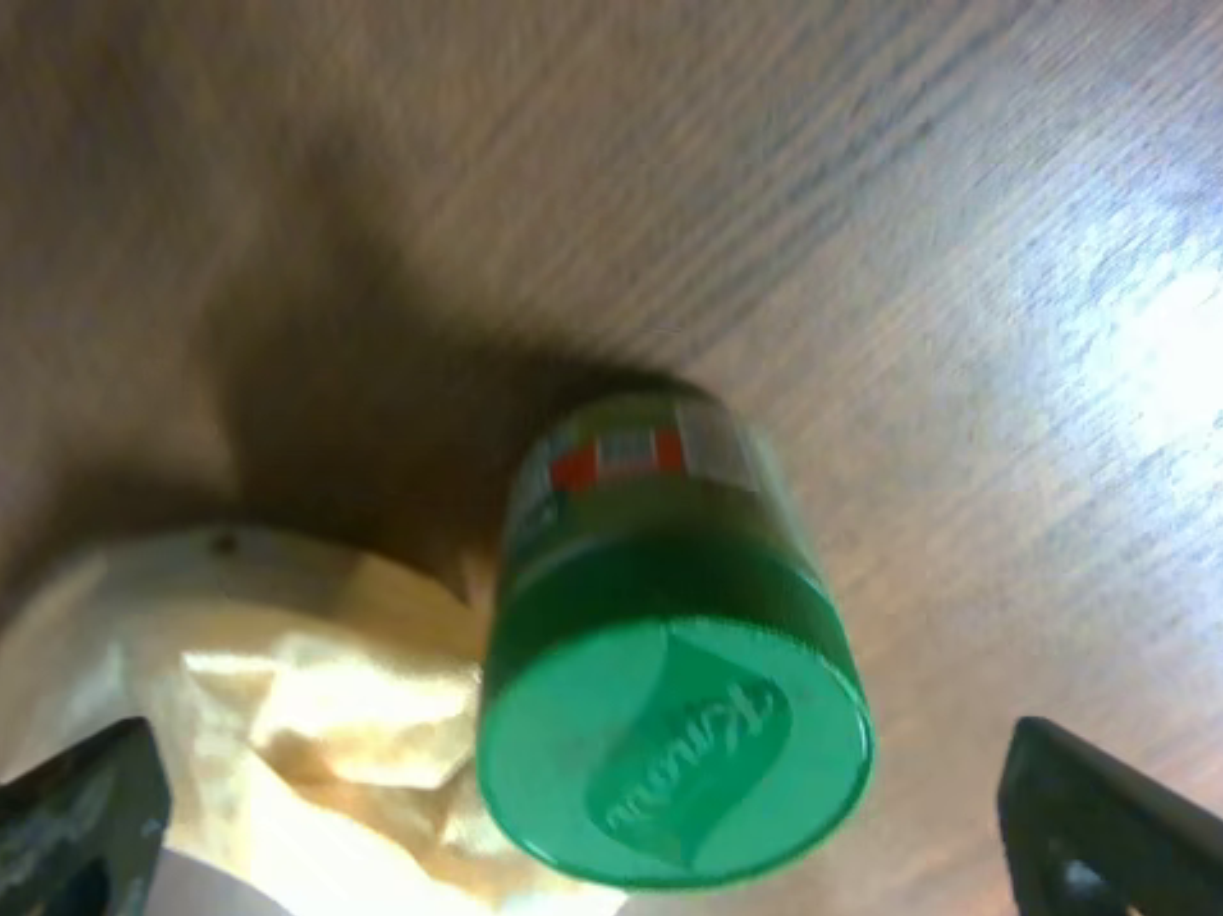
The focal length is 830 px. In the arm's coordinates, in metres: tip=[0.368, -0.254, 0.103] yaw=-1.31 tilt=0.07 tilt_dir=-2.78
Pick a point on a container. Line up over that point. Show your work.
Container: pixel (676, 725)
Where the gripper would land: (590, 560)
Gap right in the picture ≈ 0.014 m
Gap up in the picture ≈ -0.022 m
Picture right, in the arm's axes = (cos(yaw), sin(yaw)) = (cos(-1.31), sin(-1.31)) = (0.258, -0.966)
Picture up, in the arm's axes = (-sin(yaw), cos(yaw)) = (0.966, 0.258)
Move = gap right · picture right + gap up · picture up = 0.014 · (0.258, -0.966) + (-0.022) · (0.966, 0.258) = (-0.018, -0.019) m
Goal = tip + move = (0.368, -0.254) + (-0.018, -0.019) = (0.350, -0.273) m
Length of the move = √((-0.018)² + (-0.019)²) = 0.026 m
Already lined up (within 0.02 m)? 0.026 ≥ 0.02, so no
